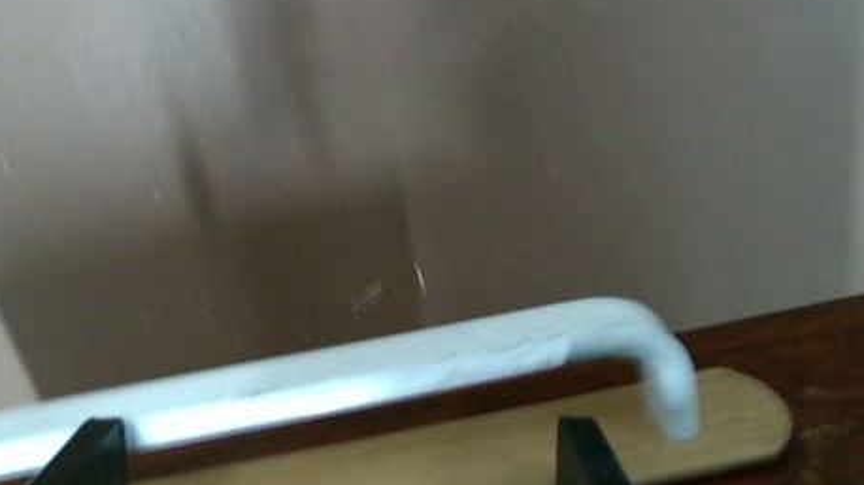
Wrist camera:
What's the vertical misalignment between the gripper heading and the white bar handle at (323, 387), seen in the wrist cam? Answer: up by 1.7 cm
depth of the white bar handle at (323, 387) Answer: 15.0 cm
